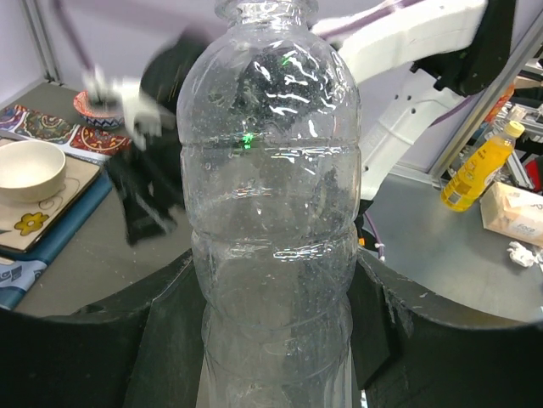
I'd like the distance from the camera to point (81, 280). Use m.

About 0.498 m.

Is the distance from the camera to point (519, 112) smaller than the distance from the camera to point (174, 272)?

No.

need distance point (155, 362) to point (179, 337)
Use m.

About 0.017 m.

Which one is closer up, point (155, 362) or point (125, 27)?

Point (155, 362).

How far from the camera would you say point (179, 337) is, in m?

About 0.094 m.

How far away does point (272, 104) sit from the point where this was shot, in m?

About 0.084 m.

